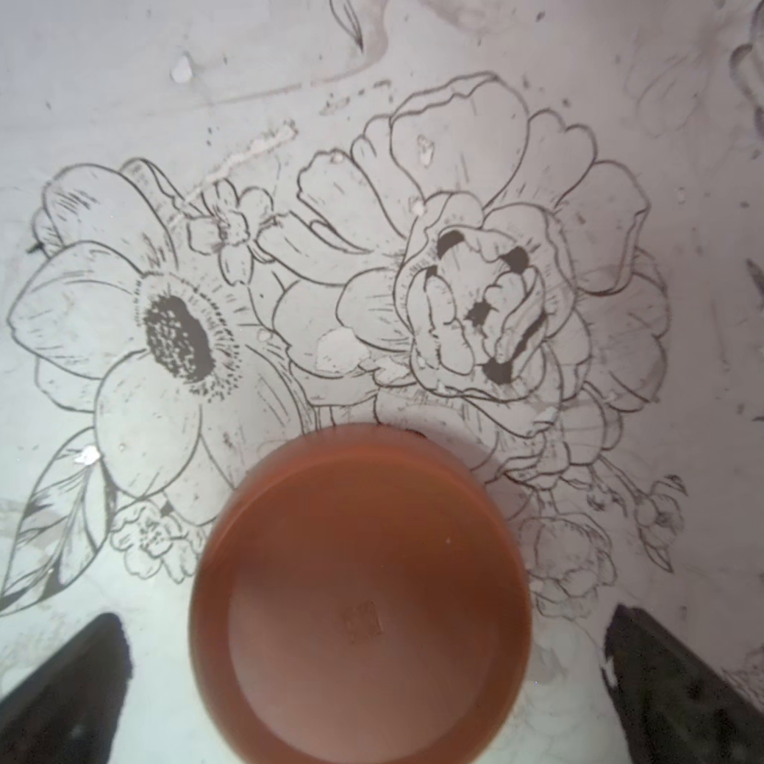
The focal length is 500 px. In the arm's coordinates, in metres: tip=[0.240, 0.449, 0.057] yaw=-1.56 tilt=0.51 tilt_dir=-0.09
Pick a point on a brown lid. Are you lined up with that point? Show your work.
Brown lid: at (359, 617)
Where the gripper would land: (366, 594)
Error right in the image ≈ -0.002 m
Error up in the image ≈ -0.005 m
Image right, in the arm's axes = (cos(yaw), sin(yaw)) = (cos(-1.56), sin(-1.56)) = (0.011, -1.000)
Image up, in the arm's axes = (-sin(yaw), cos(yaw)) = (1.000, 0.011)
Move = error right × image right + error up × image up = -0.002 × (0.011, -1.000) + (-0.005) × (1.000, 0.011) = (-0.005, 0.002) m
Goal = tip + move = (0.240, 0.449) + (-0.005, 0.002) = (0.235, 0.451) m
Length of the move = √((-0.005)² + 0.002²) = 0.005 m
Lined up (within 0.02 m)? 0.005 < 0.02, so yes
